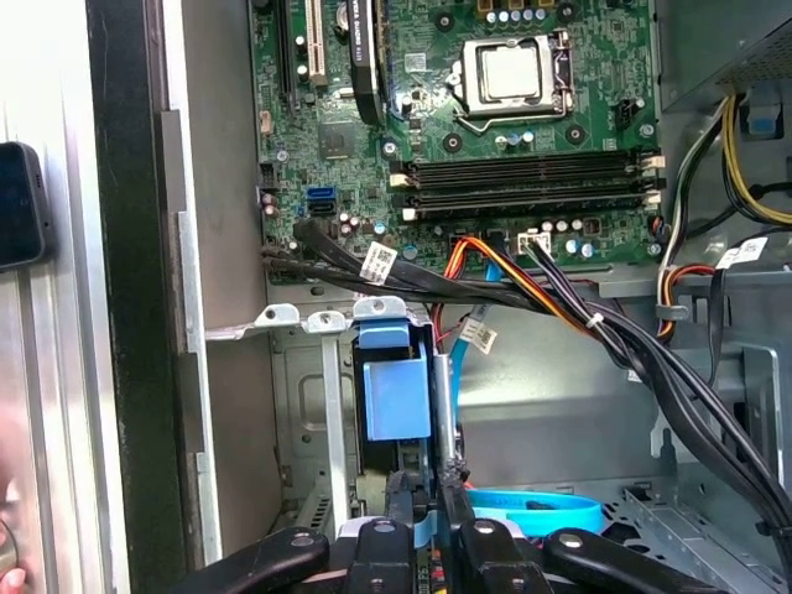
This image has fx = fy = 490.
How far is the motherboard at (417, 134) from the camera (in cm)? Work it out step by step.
Physical size ≈ 24.6 cm
Edge pixels: (258, 134), (656, 134)
Apparent size = 656 − 258 = 398 px
Depth = focal length × physical size ÷ apparent size = 490 × 24.6 ÷ 398 = 30.3 cm
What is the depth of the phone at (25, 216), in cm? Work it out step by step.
Physical size ≈ 7.7 cm
Edge pixels: (25, 145), (25, 264)
Apparent size = 264 − 145 = 119 px
Depth = focal length × physical size ÷ apparent size = 490 × 7.7 ÷ 119 = 31.7 cm
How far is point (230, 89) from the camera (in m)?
0.26
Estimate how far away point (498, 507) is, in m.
0.17
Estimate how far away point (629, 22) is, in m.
0.30
